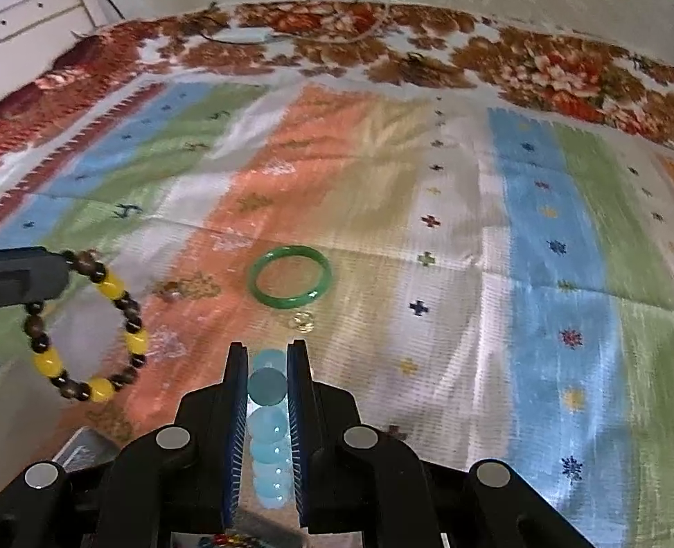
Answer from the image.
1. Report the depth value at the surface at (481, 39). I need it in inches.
approximately 31.7in
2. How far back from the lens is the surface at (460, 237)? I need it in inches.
approximately 16.3in
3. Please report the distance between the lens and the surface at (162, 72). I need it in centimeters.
approximately 79.8cm
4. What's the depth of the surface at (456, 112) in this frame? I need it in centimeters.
approximately 62.8cm
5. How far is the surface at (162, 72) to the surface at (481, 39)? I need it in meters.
approximately 0.711m
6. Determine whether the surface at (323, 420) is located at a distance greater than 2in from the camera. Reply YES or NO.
YES
